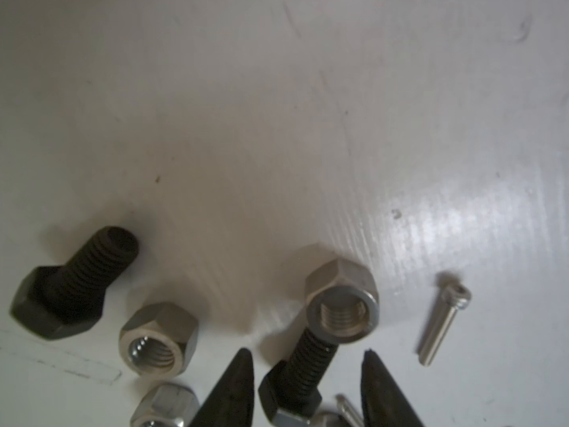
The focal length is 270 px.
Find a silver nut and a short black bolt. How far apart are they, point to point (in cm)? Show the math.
Silver nut: at (158, 335), depth ≈ 9.3 cm
Short black bolt: at (57, 304), depth ≈ 8.4 cm
Offset across the image ≈ 3.0 cm
Depth offset = 9.3 − 8.4 = 0.9 cm
Distance = √(offset across the image² + depth offset²) = √(3.0² + 0.9²) = 3.1 cm
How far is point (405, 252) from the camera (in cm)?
9.2
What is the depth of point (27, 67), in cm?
7.4
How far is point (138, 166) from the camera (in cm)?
8.4
